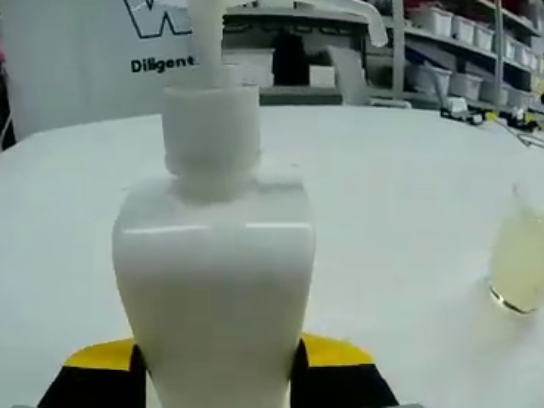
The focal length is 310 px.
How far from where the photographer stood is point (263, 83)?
6.878ft

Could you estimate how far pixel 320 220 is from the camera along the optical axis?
0.341m

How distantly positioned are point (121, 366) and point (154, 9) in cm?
255.7

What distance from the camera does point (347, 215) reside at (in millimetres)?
351

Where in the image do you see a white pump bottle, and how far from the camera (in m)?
[214,293], 0.078 m

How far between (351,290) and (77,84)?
8.520ft

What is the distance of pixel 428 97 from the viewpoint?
7.385 feet

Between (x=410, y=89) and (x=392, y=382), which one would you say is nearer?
(x=392, y=382)

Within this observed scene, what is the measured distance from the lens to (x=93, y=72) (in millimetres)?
2014

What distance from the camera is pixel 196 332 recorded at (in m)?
0.084

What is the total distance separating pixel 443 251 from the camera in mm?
285

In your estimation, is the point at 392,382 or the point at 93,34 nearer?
the point at 392,382

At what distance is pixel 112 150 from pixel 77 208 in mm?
277

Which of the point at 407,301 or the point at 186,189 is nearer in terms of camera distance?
the point at 186,189

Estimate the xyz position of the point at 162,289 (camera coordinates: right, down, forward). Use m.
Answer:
(-0.028, 0.023, 0.077)

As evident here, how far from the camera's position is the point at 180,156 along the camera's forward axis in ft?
0.270

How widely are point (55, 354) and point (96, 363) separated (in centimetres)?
12.5

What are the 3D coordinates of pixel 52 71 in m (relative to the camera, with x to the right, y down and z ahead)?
(-1.717, -1.100, 1.882)
